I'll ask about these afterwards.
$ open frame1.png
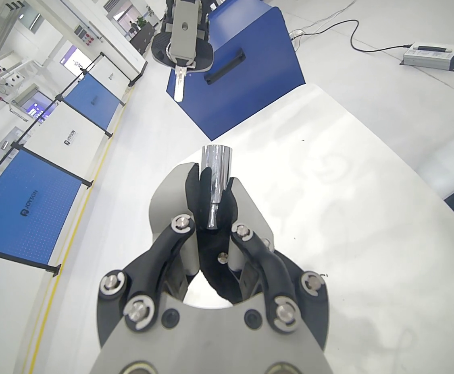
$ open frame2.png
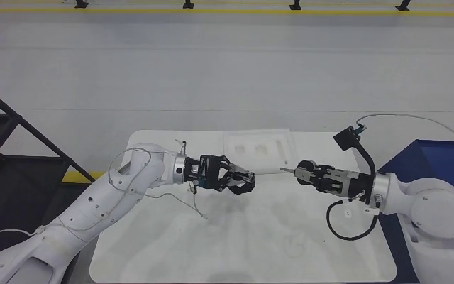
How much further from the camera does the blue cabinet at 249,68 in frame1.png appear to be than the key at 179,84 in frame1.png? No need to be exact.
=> 430 mm
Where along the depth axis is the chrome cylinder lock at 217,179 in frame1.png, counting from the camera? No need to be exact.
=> 116 mm
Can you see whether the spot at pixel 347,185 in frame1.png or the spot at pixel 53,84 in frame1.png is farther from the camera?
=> the spot at pixel 53,84 in frame1.png
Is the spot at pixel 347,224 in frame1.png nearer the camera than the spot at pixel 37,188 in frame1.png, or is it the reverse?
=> the spot at pixel 347,224 in frame1.png
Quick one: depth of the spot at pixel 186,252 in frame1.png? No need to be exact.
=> 85 mm
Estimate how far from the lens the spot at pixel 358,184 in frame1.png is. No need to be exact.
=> 368 mm
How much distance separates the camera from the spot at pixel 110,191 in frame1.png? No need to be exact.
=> 2552 mm
